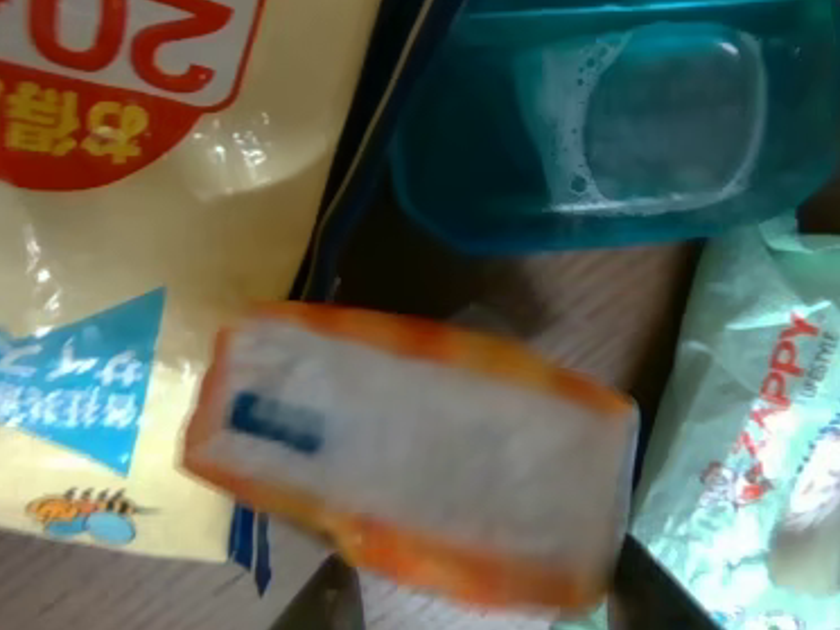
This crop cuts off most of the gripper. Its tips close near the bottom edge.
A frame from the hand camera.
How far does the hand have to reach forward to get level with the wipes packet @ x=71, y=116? 0.5 in
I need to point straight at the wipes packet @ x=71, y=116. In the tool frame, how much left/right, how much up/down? left: 1.7 in and up: 2.4 in
